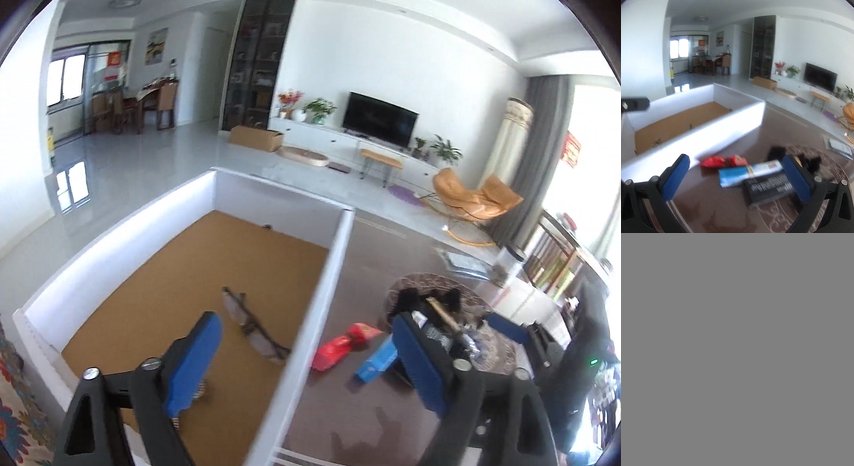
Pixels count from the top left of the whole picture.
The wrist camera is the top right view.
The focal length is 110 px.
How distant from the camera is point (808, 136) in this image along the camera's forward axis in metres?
0.382

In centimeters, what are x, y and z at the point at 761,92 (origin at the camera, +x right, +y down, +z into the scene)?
(58.1, -58.1, 256.5)

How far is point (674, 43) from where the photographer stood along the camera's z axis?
3.471 m

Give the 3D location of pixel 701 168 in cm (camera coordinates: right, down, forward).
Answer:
(-9.1, 13.0, 24.5)

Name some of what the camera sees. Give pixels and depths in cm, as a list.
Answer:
- tabletop (716, 206): 16.5 cm

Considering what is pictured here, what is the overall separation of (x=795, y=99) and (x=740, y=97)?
2.394 metres

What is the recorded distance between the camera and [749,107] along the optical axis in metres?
0.325

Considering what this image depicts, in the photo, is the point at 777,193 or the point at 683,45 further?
the point at 683,45

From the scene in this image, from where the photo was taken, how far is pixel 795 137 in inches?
14.77

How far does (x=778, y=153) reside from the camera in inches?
9.56

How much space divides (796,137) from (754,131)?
167 mm

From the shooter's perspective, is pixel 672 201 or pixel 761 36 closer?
pixel 672 201

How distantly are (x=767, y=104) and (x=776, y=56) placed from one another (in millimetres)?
2881

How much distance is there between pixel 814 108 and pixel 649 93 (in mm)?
3396

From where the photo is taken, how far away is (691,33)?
3750mm

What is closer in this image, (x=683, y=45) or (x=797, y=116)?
(x=797, y=116)

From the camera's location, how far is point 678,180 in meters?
0.075

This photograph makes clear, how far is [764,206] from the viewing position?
167 millimetres
